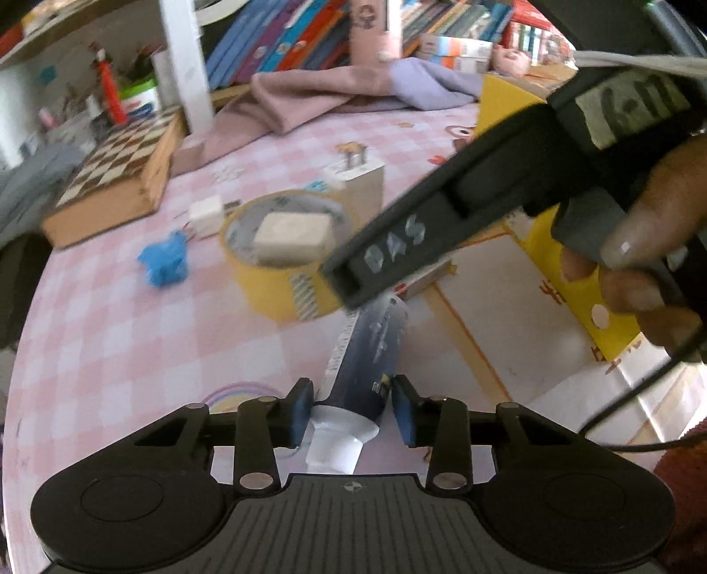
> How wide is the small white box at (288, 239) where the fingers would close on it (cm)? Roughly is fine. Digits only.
5
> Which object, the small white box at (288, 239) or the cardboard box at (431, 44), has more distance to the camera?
cardboard box
